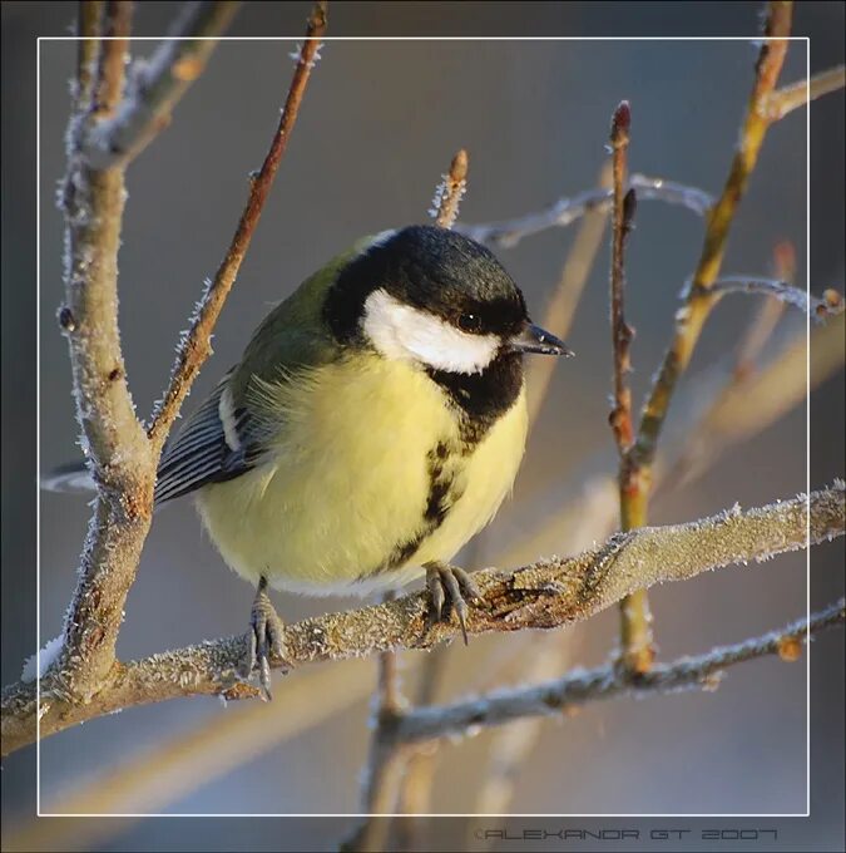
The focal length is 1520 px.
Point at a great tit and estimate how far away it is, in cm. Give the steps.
Location: (366, 425)
Opposite edges: (246, 674), (494, 260)
Size in pixels = √((494 - 246)² + (674 - 260)²) = 483 px
Physical size ≈ 9.1 cm
Depth = focal length · physical size / size in pixels = 1520 · 9.1 / 483 = 28.6 cm
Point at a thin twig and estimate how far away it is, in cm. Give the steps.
Location: (623, 397)
Opposite edges: (618, 105), (633, 667)
Size in pixels = √((633 - 618)² + (667 - 105)²) = 562 px
Physical size ≈ 10.8 cm
Depth = focal length · physical size / size in pixels = 1520 · 10.8 / 562 = 29.2 cm
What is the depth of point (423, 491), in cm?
28.1
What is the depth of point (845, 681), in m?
0.341
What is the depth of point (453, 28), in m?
0.331
